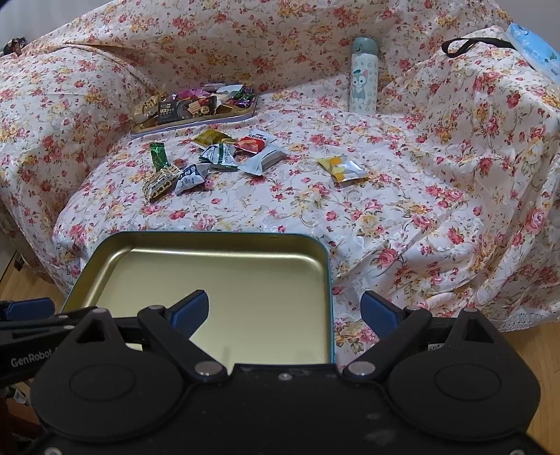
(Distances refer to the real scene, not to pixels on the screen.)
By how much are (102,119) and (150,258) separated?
43.2cm

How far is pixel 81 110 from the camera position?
403 mm

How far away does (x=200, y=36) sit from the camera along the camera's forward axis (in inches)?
19.05

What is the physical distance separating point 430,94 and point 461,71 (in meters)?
0.111

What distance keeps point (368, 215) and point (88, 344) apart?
0.319 metres

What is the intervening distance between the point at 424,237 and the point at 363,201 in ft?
0.316

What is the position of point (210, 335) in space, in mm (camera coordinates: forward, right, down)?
(249, -80, 111)

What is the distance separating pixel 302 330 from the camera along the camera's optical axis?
0.822 feet

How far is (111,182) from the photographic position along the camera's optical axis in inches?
16.53

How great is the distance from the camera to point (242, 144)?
0.437m

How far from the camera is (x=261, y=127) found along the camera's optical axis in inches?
19.92

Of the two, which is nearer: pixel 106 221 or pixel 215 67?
pixel 106 221

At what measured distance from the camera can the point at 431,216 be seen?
0.315m

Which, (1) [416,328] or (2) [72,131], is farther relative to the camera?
(2) [72,131]

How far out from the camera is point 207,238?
317 mm

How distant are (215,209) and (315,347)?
219 millimetres

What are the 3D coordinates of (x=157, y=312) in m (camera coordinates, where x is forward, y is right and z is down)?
(0.084, -0.047, 0.030)

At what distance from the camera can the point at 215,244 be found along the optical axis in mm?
320

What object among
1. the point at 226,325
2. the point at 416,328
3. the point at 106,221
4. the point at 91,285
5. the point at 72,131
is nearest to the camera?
the point at 416,328

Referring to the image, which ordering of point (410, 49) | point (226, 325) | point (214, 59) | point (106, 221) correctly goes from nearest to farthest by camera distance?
point (226, 325) < point (106, 221) < point (410, 49) < point (214, 59)

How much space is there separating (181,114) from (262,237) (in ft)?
1.282

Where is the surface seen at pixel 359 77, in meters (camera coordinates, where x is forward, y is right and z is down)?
(0.512, 0.166, -0.348)

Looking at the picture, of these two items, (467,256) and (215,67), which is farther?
(215,67)
